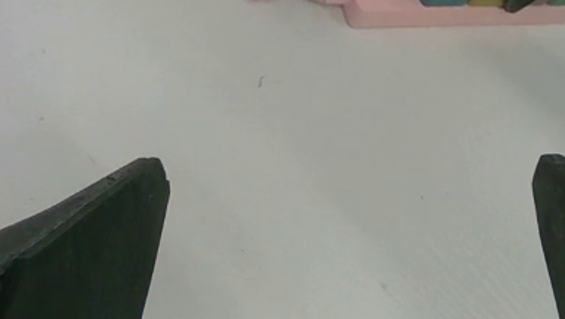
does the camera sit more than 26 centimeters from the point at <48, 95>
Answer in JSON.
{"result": true}
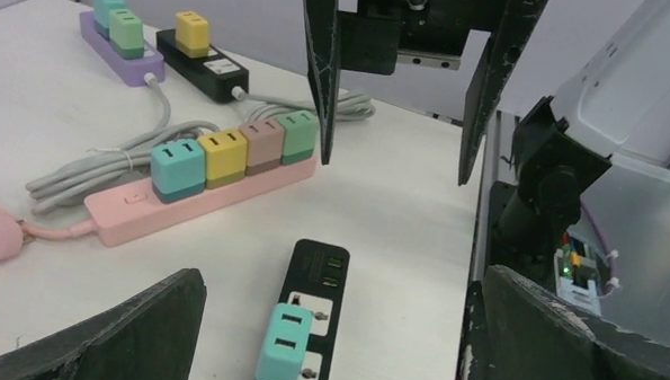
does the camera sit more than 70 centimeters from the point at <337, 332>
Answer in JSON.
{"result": false}
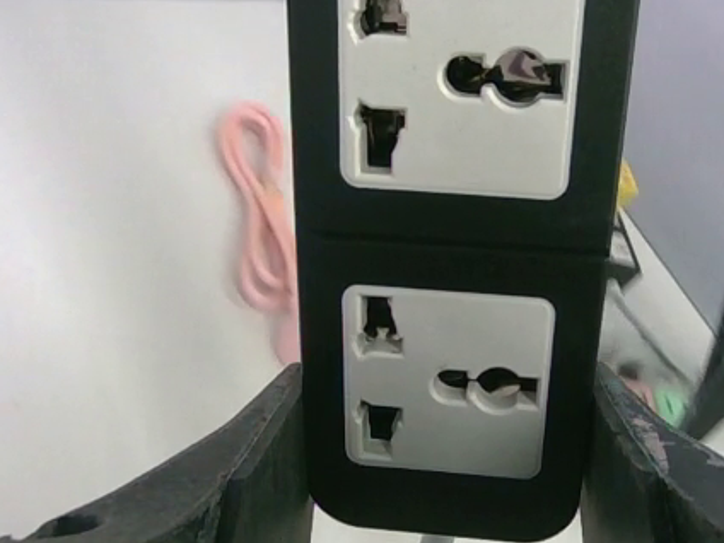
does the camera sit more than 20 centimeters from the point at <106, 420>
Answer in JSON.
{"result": true}
